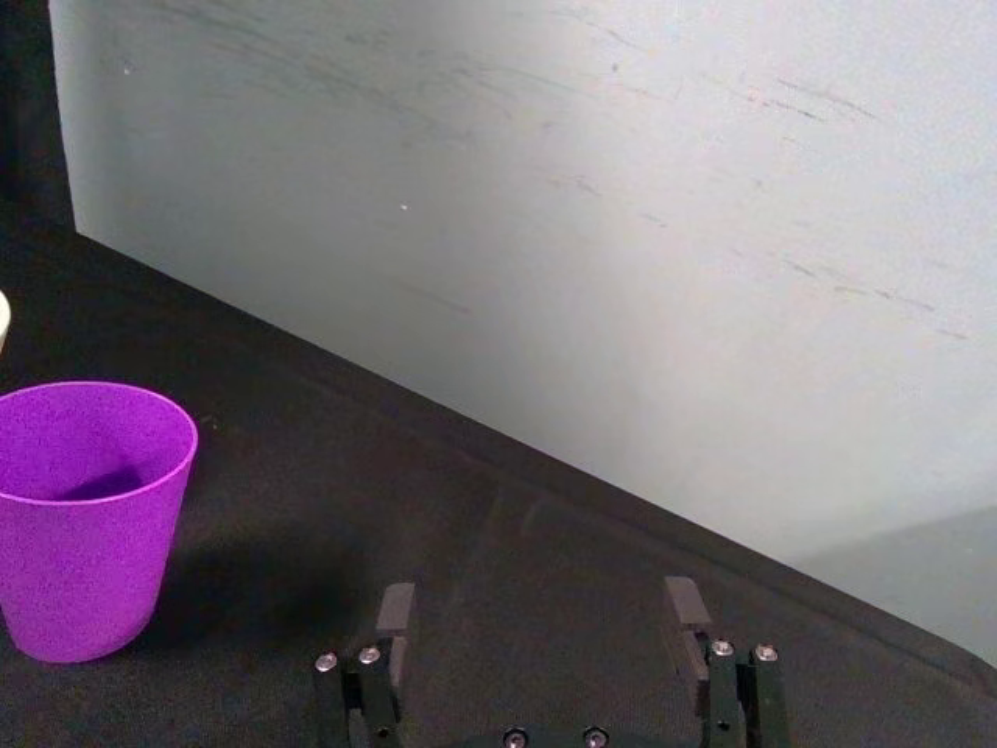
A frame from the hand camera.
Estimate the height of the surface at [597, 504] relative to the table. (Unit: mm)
0 millimeters
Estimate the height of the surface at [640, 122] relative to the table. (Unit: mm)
140 millimeters
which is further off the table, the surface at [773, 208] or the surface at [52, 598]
The surface at [773, 208]
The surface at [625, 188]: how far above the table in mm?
77 millimeters
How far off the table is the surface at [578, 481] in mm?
0 millimeters
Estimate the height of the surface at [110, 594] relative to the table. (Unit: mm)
52 millimeters
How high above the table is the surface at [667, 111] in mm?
158 millimeters
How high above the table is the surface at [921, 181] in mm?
182 millimeters
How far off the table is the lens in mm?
287 millimeters
